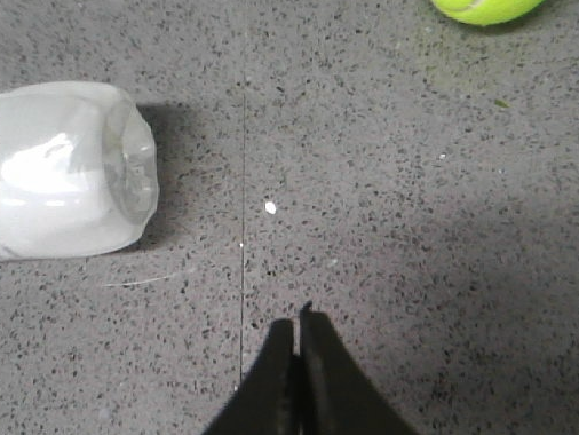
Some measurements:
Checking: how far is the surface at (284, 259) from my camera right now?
The depth is 10.1 in.
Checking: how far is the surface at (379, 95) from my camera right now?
The depth is 10.7 in.
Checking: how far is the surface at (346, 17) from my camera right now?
The depth is 11.3 in.
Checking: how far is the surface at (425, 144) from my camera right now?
The depth is 10.3 in.
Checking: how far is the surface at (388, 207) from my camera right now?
The depth is 10.0 in.
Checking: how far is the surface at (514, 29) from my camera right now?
The depth is 10.6 in.
